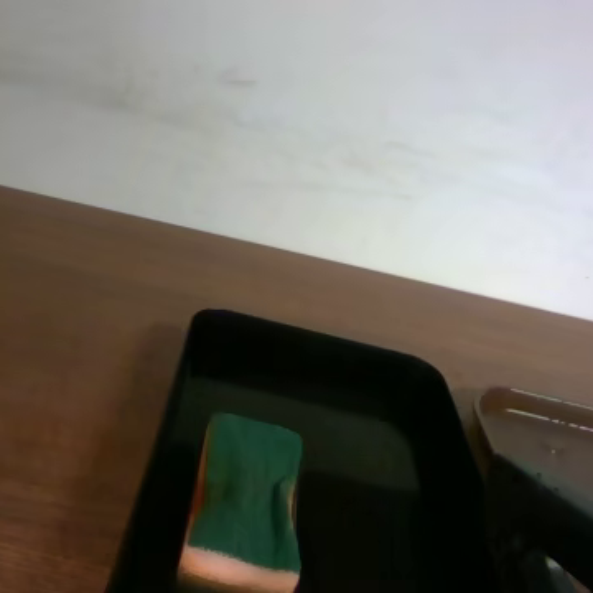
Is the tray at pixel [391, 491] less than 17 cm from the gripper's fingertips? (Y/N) N.
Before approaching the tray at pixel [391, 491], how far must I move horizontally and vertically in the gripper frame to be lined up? 10.6 cm right; 18.5 cm down.
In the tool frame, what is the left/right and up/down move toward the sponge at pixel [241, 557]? 0.9 cm right; 14.0 cm down.
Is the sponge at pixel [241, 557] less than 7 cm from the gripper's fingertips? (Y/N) N.
